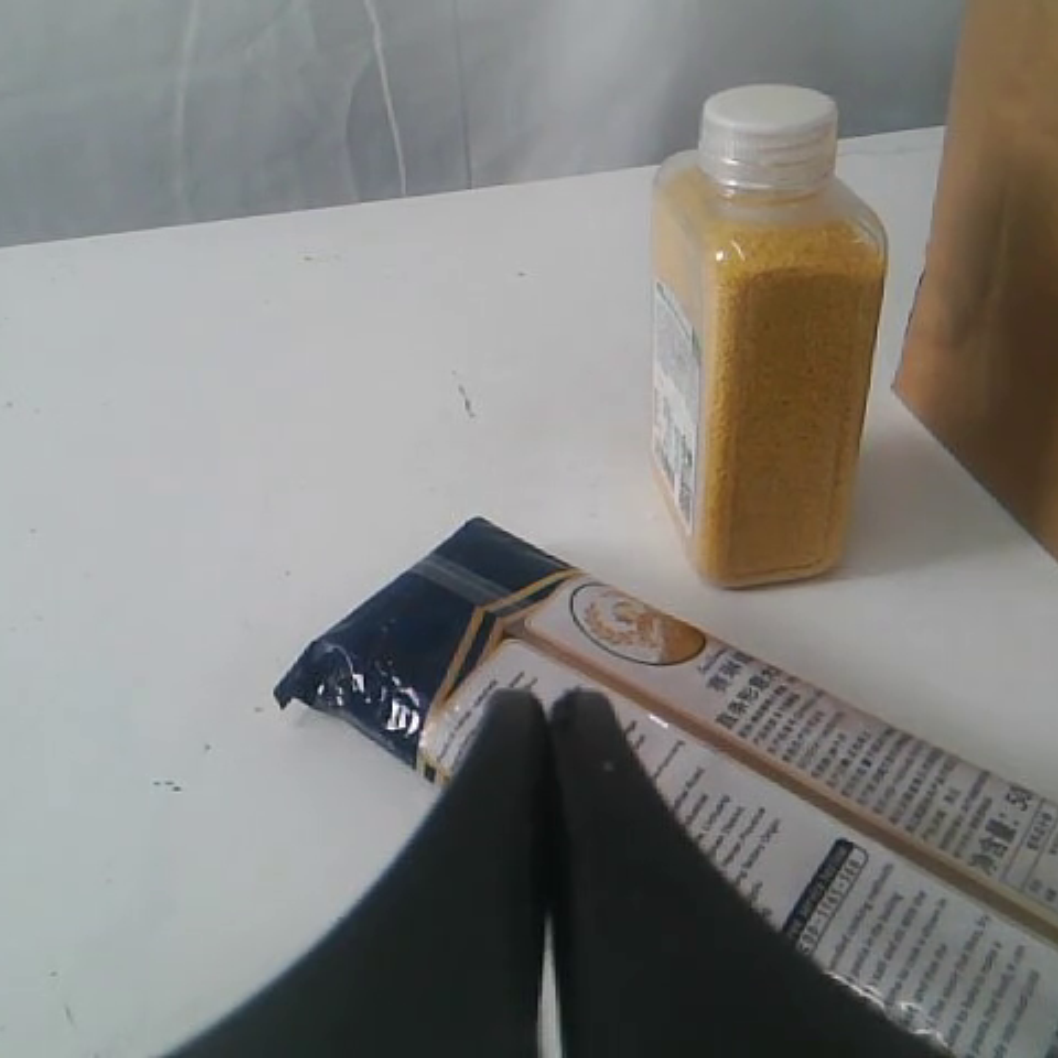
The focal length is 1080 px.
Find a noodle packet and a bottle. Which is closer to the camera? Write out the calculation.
Noodle packet: pixel (825, 816), depth ≈ 26.7 cm
Bottle: pixel (765, 333), depth ≈ 31.0 cm
Comparison: 26.7 < 31.0
Closer to the camera: noodle packet
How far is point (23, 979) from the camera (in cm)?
28.0
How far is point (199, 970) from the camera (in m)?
0.279
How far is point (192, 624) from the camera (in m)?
0.380
